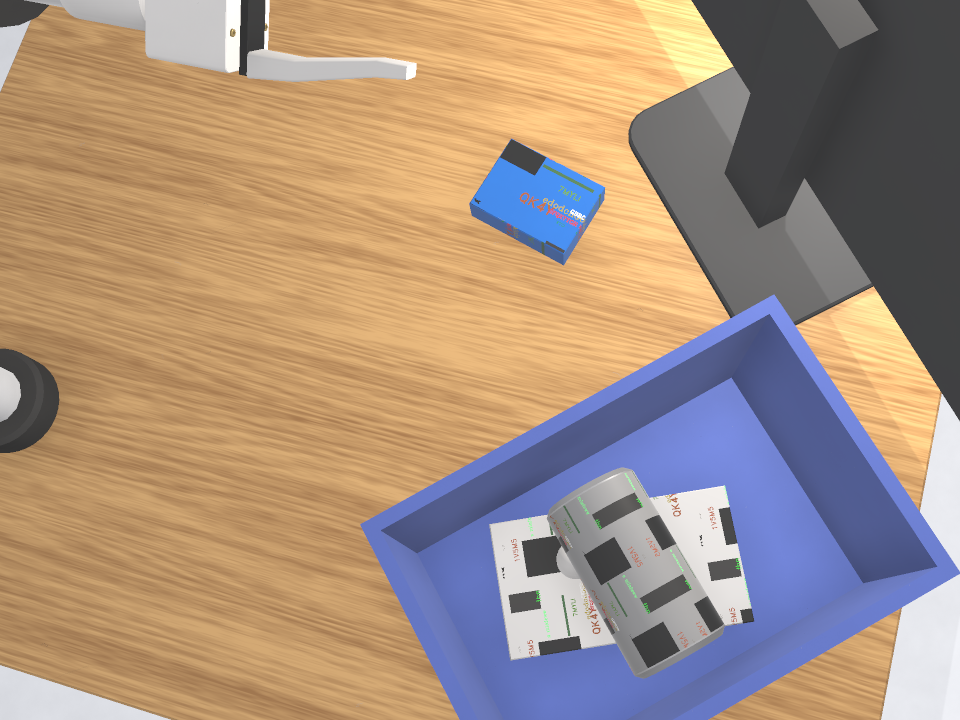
What distance separates the monitor @ (838, 131) from the camera, in centimetres? Tell me briefly.
It's roughly 71.6 cm from the lens.
Compute the depth of the spot at pixel (855, 554) in camera coordinates. (Unit: centimetres) Tell me briefly.
The depth is 77.7 cm.
Let me know how far beyond the spot at pixel (834, 160) the box @ (537, 201) sits along the viewing direction. (Unit: centimetres) Tell me briefly.
I'd say 12.8 cm.
what depth is the can @ (634, 572) at
(Unit: centimetres) Tell me briefly.
The can @ (634, 572) sits about 67.0 cm away.
Tell me how far it is between the spot at pixel (855, 554) and the monitor @ (838, 131). (Unit: centimetres) Tell me briefly.
I get 30.1 cm.
